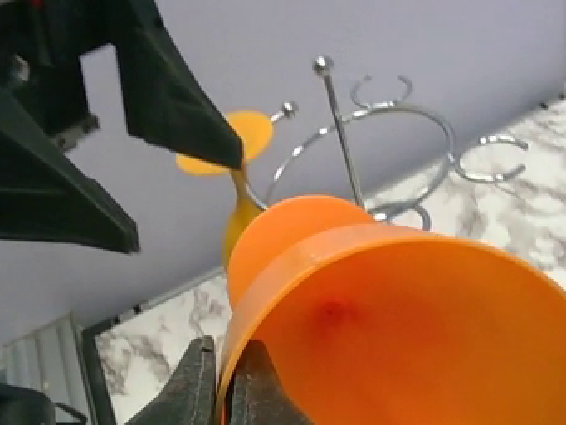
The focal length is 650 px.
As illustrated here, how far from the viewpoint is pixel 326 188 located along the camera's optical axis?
86.6 cm

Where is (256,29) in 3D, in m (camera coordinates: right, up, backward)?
(-0.030, 0.201, -0.736)

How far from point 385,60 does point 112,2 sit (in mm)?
534

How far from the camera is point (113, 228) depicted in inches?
10.46

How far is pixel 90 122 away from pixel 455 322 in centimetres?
25.1

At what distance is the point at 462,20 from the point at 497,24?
0.055 m

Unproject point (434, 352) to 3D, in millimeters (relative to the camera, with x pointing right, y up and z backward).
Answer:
(41, -38, -175)

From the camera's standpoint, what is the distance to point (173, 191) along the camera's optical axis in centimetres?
78.6

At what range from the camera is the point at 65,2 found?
31.3 centimetres

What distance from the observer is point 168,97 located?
0.340 meters

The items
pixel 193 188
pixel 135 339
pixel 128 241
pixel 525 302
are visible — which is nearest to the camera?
pixel 525 302

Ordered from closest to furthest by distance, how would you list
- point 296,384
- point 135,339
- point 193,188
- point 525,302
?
point 525,302 < point 296,384 < point 135,339 < point 193,188

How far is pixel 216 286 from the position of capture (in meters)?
0.775

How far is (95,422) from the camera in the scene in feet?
2.140

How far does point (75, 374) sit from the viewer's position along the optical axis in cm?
71.6

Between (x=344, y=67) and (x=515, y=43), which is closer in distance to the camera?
(x=344, y=67)

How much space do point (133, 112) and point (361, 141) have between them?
0.531 meters

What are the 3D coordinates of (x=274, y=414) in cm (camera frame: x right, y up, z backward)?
(-0.1, -3.0, -9.6)

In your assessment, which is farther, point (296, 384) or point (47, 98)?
point (47, 98)

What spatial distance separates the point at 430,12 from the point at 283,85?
20.2 centimetres

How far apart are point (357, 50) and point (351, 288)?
64.5 cm

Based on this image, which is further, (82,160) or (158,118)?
(82,160)

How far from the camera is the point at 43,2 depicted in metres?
0.302
